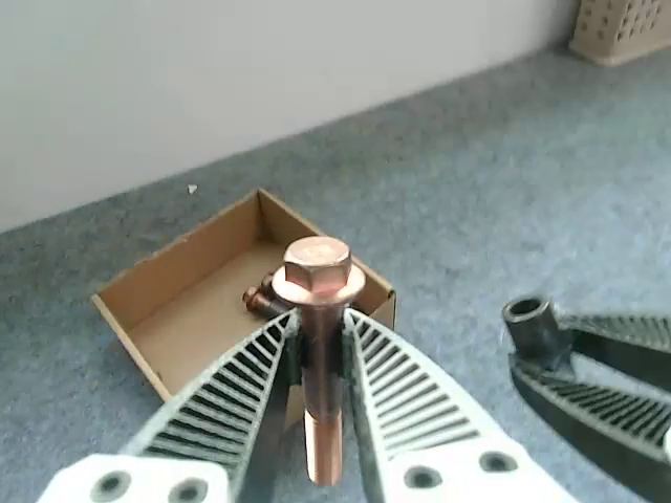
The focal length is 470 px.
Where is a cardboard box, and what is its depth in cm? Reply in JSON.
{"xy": [175, 311], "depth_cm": 37.4}
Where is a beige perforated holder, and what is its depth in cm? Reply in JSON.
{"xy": [619, 31], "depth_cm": 56.4}
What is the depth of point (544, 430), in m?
0.300
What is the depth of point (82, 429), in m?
0.319
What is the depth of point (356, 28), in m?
0.476
